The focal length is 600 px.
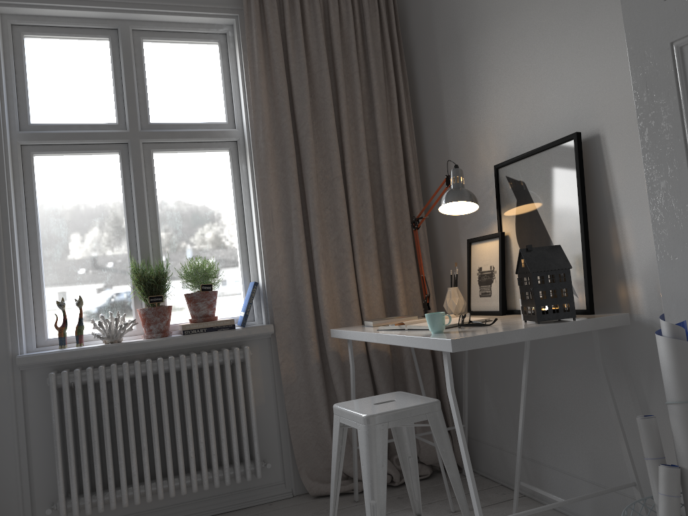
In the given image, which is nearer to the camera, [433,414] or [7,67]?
[433,414]

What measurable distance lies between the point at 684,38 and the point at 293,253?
181 centimetres

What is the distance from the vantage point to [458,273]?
291cm

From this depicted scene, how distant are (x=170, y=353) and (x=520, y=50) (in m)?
1.98

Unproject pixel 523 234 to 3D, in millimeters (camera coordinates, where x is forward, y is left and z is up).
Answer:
(2298, -693, 81)

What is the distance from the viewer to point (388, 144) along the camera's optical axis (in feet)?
10.0

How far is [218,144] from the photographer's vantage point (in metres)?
2.98

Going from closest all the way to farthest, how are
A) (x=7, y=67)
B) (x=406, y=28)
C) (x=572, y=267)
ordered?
(x=572, y=267) → (x=7, y=67) → (x=406, y=28)

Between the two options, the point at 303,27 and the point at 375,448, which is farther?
the point at 303,27

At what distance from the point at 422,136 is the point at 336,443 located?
170 centimetres

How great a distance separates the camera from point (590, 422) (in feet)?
7.01

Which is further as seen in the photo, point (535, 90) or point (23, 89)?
point (23, 89)

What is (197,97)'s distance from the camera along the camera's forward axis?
9.82 feet

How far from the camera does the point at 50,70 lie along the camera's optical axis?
9.11 ft

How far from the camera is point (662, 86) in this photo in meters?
1.57

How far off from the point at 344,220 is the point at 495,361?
968 millimetres

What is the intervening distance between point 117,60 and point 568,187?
2139mm

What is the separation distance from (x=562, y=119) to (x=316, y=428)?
5.67ft

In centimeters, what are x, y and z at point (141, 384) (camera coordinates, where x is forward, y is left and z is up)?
(255, 87, -55)

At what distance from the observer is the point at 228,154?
9.90ft

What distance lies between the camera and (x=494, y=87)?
8.24 ft

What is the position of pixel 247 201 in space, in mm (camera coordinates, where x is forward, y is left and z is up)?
(2976, 482, 273)

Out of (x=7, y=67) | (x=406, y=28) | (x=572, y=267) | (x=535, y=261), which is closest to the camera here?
(x=535, y=261)
